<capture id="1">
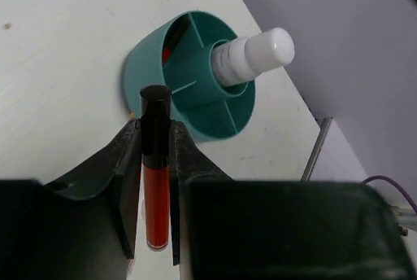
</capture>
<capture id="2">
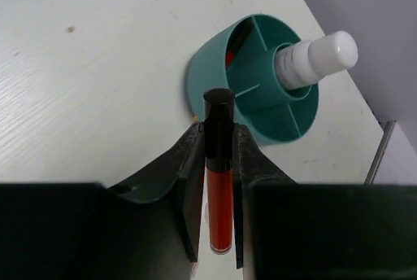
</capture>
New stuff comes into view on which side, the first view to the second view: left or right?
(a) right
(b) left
b
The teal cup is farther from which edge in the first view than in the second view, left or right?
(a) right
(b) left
a
